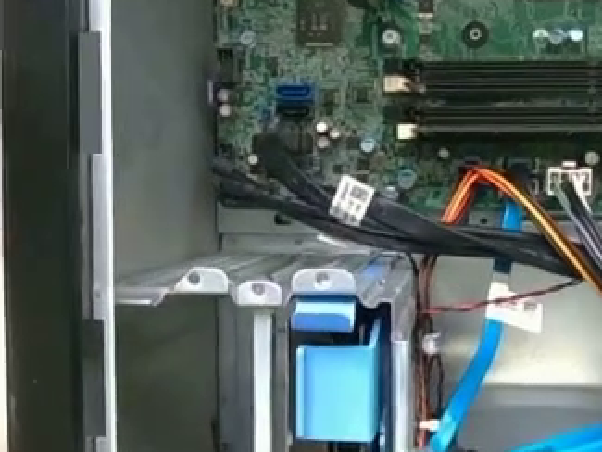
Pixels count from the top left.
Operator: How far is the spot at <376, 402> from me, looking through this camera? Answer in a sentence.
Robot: The spot at <376, 402> lies at roughly 20.5 centimetres from the camera.
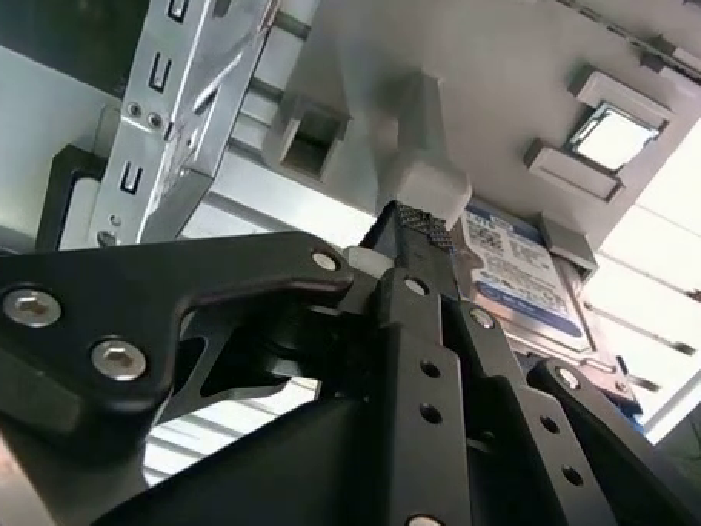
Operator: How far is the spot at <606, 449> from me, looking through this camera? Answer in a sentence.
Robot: The spot at <606, 449> lies at roughly 10.3 centimetres from the camera.
